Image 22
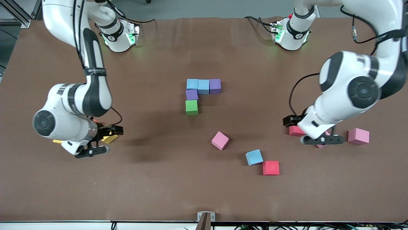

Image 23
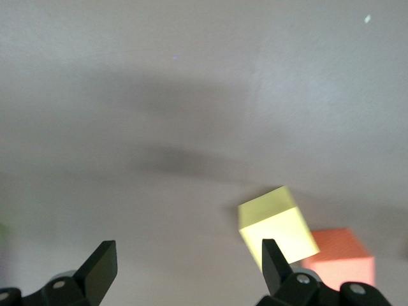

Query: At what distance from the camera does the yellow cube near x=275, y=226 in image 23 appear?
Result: ~26.5 cm
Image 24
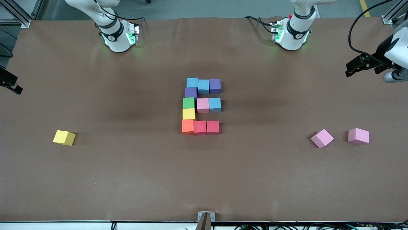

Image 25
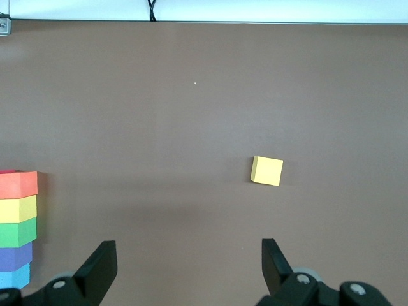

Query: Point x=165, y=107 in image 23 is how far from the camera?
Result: ~30.1 cm
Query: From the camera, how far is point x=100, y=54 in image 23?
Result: ~29.4 cm
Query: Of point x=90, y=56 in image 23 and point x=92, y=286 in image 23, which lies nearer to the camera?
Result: point x=92, y=286 in image 23
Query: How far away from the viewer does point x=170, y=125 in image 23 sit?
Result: ~30.6 cm
